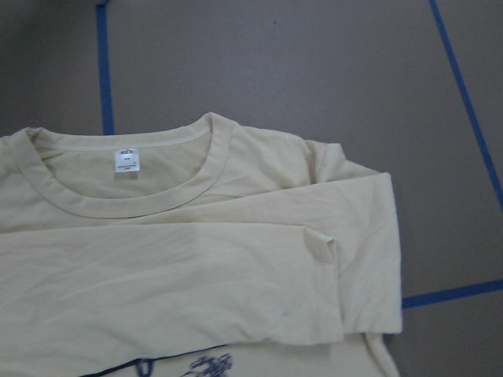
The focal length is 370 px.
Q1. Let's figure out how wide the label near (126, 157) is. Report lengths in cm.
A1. 2.1

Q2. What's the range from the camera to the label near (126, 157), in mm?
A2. 336

